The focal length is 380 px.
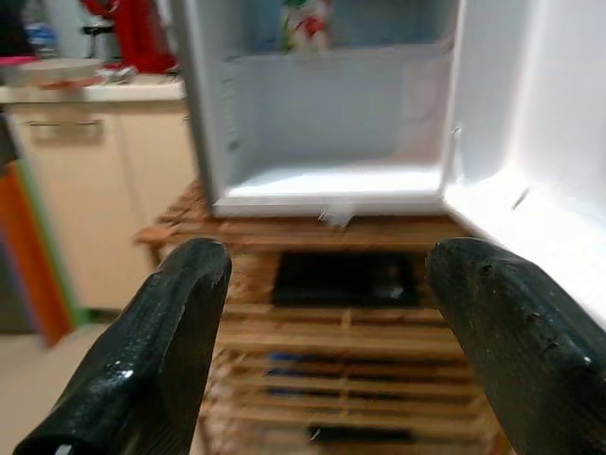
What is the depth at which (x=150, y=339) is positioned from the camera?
2.37 inches

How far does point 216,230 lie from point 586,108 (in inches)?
17.60

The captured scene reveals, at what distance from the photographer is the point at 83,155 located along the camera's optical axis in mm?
1005

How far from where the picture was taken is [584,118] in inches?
12.07

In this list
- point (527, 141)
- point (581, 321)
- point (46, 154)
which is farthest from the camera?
point (46, 154)

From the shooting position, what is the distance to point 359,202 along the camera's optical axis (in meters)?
0.55

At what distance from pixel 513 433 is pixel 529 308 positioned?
0.03 meters

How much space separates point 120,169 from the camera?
101.2 centimetres

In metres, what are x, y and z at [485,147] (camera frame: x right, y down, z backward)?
(0.192, -0.079, -0.399)

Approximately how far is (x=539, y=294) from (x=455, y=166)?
0.37 m

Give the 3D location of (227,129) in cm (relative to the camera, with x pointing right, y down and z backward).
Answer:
(-11.7, -14.5, -59.2)

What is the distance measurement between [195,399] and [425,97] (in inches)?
26.66

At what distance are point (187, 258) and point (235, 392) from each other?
0.85m

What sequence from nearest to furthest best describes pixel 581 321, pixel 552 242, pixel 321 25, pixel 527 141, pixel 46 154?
pixel 581 321 < pixel 552 242 < pixel 527 141 < pixel 321 25 < pixel 46 154

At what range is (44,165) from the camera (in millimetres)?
1027

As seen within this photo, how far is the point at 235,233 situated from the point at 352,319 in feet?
0.86

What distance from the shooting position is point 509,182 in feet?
1.28

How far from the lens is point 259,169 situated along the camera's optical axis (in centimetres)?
66.0

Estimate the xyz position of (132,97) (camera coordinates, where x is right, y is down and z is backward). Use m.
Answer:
(-0.420, -0.308, -0.932)

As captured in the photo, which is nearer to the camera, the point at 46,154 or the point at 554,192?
the point at 554,192

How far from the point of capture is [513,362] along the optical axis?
69mm

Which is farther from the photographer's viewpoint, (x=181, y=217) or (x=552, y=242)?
(x=181, y=217)

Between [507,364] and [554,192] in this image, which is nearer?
[507,364]
